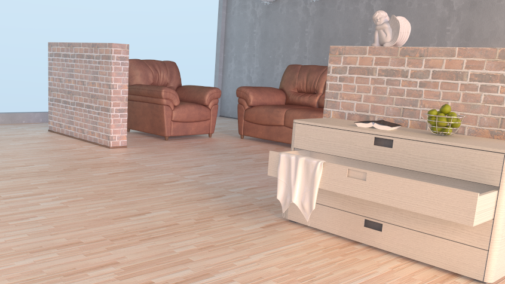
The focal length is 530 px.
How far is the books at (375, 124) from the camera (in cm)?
286.3
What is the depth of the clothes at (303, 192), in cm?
282.8
